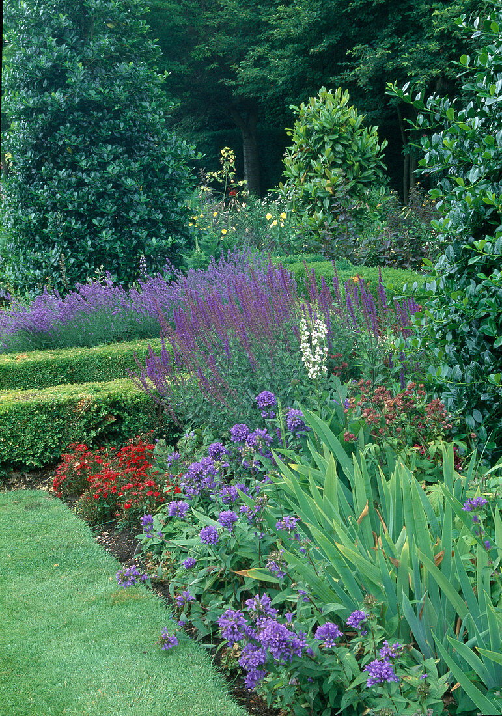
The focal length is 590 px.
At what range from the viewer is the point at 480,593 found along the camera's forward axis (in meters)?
1.99

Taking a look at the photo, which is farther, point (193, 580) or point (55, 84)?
point (55, 84)

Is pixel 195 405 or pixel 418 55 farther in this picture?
pixel 418 55

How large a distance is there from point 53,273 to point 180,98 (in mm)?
19752

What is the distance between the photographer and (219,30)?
24.5 meters

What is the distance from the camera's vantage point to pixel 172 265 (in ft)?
28.5

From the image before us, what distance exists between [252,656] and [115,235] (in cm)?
698

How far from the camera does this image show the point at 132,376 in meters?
5.75

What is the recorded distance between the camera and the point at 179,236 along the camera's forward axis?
895 cm

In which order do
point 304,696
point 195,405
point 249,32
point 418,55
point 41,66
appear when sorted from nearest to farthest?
point 304,696
point 195,405
point 41,66
point 418,55
point 249,32

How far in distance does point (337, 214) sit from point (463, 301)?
6740 millimetres

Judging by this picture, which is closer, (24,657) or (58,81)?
(24,657)

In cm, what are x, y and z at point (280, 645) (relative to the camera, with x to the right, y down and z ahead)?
(10, 95, 194)

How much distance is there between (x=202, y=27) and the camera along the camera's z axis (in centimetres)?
2386

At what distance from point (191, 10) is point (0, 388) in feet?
73.1

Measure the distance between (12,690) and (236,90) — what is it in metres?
24.3

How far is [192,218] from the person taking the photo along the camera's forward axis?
9.30 m

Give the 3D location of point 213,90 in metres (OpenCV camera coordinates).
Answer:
(-1.58, -11.38, 25.00)

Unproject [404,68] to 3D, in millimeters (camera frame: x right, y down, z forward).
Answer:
(5013, -9442, 19156)

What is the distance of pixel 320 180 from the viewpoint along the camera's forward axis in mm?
8875

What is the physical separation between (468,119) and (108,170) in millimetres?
5992

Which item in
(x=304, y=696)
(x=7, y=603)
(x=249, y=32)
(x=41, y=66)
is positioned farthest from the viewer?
(x=249, y=32)

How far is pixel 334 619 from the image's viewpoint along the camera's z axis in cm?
230
